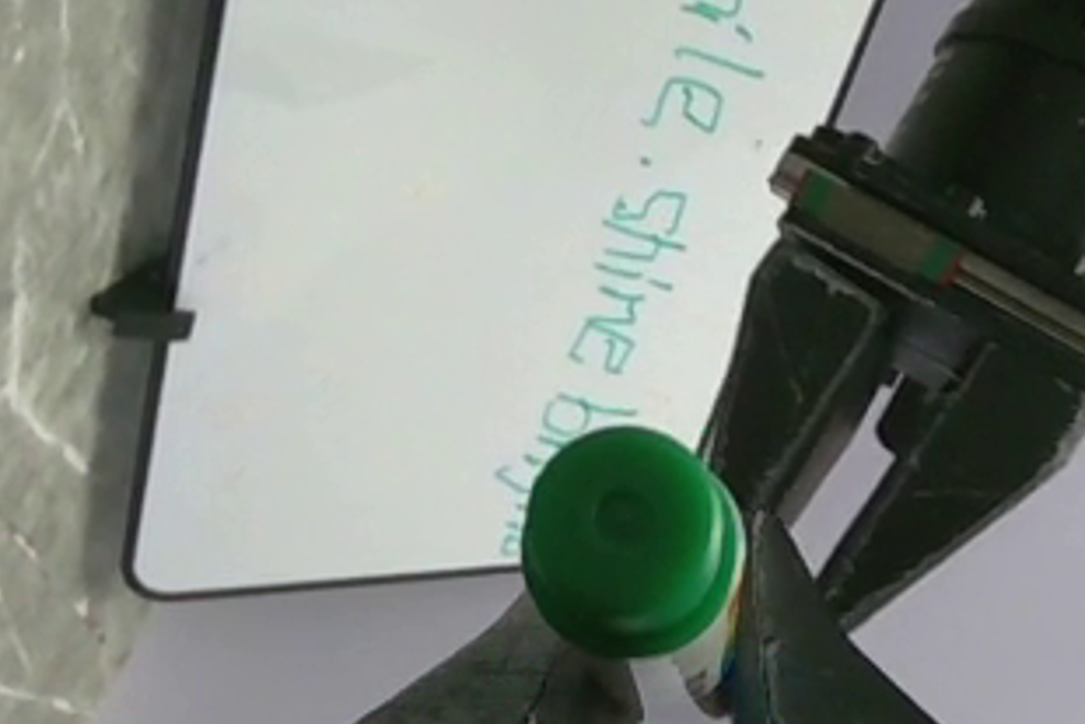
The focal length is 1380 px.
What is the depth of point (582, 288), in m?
0.659
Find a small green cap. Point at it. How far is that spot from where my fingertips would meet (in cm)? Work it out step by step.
Where the fingertips would meet: pixel (676, 540), depth ≈ 14.9 cm
Small green cap: pixel (635, 526), depth ≈ 10.4 cm
Ahead = object depth - fingertip depth = 10.4 - 14.9 = -4.5 cm
Right of the fingertips ≈ -0.1 cm
Down from the fingertips ≈ -0.7 cm
Straight-line distance = √(ahead² + right² + down²) = √((-4.5)² + (-0.1)² + (-0.7)²) = 4.6 cm
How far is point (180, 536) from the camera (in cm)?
63.0
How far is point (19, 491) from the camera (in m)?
0.544
